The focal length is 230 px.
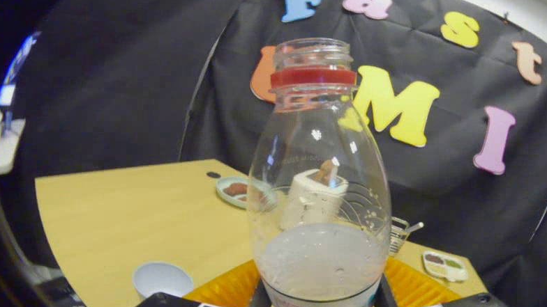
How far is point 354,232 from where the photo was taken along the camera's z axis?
7.8cm

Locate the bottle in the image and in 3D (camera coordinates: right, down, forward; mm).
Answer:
(319,201), at (16, 19, 78)

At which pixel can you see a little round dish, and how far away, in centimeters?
(236,189), 78.0 centimeters

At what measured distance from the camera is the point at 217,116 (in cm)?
117.6

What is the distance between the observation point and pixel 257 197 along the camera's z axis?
0.091 metres

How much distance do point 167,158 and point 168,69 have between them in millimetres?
564

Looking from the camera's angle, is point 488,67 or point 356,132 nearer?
point 356,132

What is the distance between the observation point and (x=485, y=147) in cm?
58.8

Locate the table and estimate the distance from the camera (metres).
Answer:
[135,216], 0.477 metres

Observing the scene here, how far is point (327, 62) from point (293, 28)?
1191mm

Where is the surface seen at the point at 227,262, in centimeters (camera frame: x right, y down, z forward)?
(-10.5, 24.8, 41.3)

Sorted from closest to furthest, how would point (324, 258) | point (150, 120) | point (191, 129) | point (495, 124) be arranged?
point (324, 258) → point (495, 124) → point (150, 120) → point (191, 129)

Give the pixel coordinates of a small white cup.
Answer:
(162, 276)

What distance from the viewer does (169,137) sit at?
3.933 ft

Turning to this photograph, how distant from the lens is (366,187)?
0.079 metres

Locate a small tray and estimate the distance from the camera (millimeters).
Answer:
[444, 264], 446 millimeters

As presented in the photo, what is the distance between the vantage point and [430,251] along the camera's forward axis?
0.526m

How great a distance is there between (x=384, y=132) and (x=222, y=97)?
0.806 meters

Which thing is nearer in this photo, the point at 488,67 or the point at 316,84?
the point at 316,84

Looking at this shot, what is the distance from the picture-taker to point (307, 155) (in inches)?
3.18

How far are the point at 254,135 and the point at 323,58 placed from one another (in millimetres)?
980

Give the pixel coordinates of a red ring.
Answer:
(312,76)

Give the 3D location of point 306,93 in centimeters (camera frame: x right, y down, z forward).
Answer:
(1.2, -2.7, 8.5)
